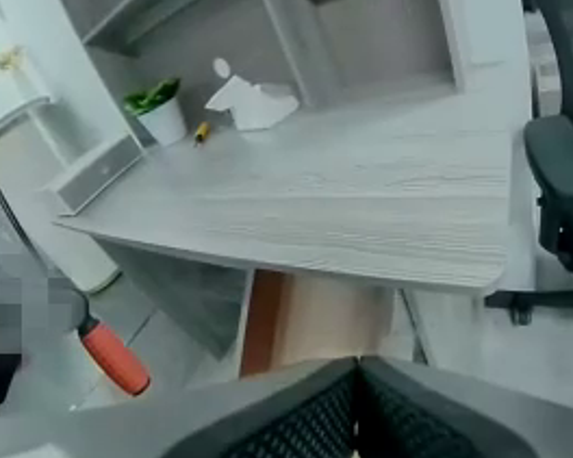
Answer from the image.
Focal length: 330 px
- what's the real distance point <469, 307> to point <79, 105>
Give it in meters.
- 1.636 m
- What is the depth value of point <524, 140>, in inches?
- 16.0 in
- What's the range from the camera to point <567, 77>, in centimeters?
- 47.7 cm
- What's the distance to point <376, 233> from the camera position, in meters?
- 0.257 m
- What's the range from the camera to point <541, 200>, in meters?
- 0.449 m
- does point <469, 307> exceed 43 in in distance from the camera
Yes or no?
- no
